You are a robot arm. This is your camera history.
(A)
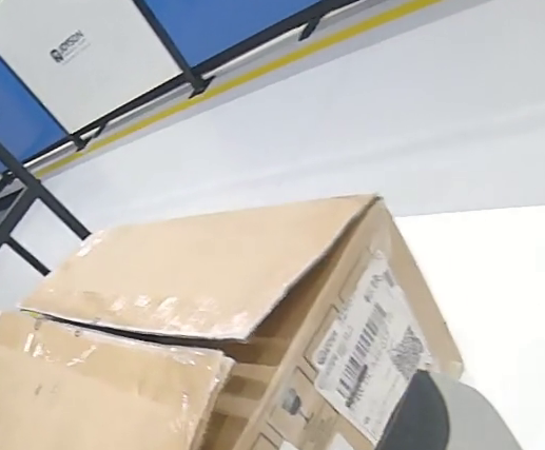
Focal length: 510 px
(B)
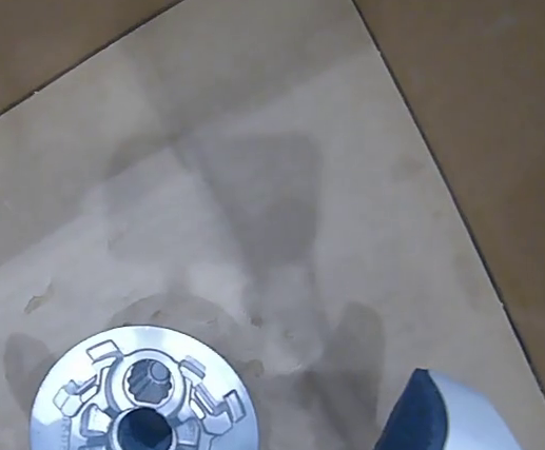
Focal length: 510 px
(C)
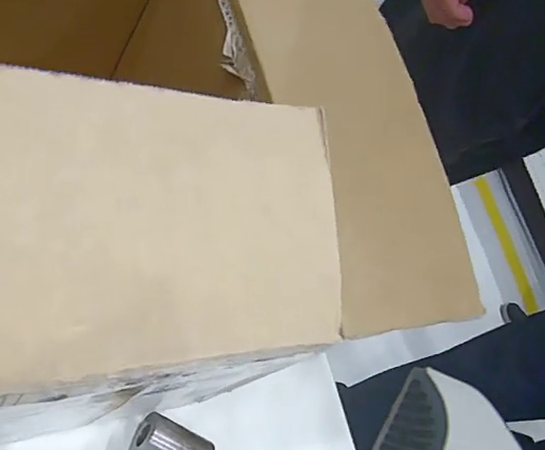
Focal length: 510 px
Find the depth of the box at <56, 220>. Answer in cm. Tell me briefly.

The depth at the box at <56, 220> is 18.3 centimeters.

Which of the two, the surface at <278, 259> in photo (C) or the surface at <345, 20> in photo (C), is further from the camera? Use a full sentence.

Of the surface at <278, 259> in photo (C) and the surface at <345, 20> in photo (C), the camera is farther from the surface at <345, 20> in photo (C).

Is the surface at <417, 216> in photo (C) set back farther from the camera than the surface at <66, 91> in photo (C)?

Yes.

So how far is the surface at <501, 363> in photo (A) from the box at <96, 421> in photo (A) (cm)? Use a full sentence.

The distance separating the surface at <501, 363> in photo (A) and the box at <96, 421> in photo (A) is roughly 26.5 centimeters.

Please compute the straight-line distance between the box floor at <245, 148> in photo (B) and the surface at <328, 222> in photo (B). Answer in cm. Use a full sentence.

As the crow flies, the box floor at <245, 148> in photo (B) to the surface at <328, 222> in photo (B) is 3.7 centimeters.

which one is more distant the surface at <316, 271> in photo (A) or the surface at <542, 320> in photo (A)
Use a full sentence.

Of the surface at <316, 271> in photo (A) and the surface at <542, 320> in photo (A), the one with the larger depth is the surface at <542, 320> in photo (A).

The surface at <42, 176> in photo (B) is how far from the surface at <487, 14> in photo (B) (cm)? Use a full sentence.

Between the surface at <487, 14> in photo (B) and the surface at <42, 176> in photo (B), the distance is 13.3 centimeters.

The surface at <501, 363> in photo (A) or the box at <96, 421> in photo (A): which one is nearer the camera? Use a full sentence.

Of the surface at <501, 363> in photo (A) and the box at <96, 421> in photo (A), the shallower in depth is the box at <96, 421> in photo (A).

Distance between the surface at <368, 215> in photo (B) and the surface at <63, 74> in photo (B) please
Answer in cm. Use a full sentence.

The actual distance between the surface at <368, 215> in photo (B) and the surface at <63, 74> in photo (B) is close to 11.1 centimeters.

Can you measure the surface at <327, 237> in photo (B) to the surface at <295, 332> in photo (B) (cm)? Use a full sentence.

distance from the surface at <327, 237> in photo (B) to the surface at <295, 332> in photo (B) is roughly 3.3 centimeters

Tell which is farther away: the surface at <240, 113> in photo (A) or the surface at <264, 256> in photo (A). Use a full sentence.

Checking the surface at <240, 113> in photo (A) against the surface at <264, 256> in photo (A), the farther from the camera turns out to be the surface at <240, 113> in photo (A).

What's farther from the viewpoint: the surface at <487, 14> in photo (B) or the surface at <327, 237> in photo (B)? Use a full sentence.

Between the surface at <487, 14> in photo (B) and the surface at <327, 237> in photo (B), the more distant from the lens is the surface at <327, 237> in photo (B).

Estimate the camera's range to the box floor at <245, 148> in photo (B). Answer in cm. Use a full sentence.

The depth of the box floor at <245, 148> in photo (B) is 17.7 centimeters.

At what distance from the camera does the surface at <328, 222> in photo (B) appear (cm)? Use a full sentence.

The surface at <328, 222> in photo (B) appears at a camera distance of 17.6 centimeters.

